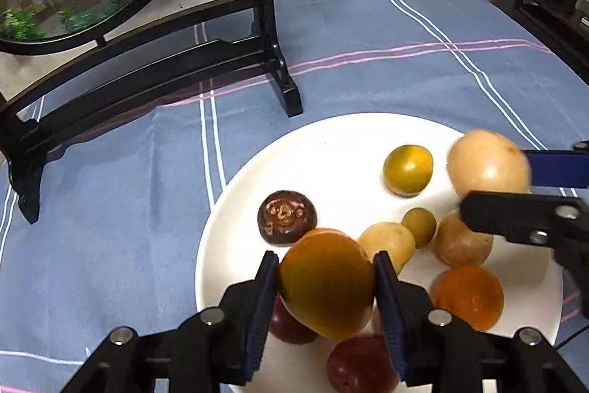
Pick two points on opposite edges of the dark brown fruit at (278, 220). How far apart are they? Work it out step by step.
True size ≈ 4.1 cm
Edges: (260, 234), (308, 199)
Size in pixels = √((308 - 260)² + (234 - 199)²) = 59 px
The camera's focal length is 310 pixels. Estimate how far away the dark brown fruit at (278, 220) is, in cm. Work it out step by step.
Distance = focal length × true size / size in pixels = 310 × 4.1 / 59 = 21.5 cm
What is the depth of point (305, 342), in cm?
16.2
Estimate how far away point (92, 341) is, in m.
0.166
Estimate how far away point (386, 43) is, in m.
0.357
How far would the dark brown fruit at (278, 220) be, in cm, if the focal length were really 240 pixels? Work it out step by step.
Distance = focal length × true size / size in pixels = 240 × 4.1 / 59 = 16.7 cm
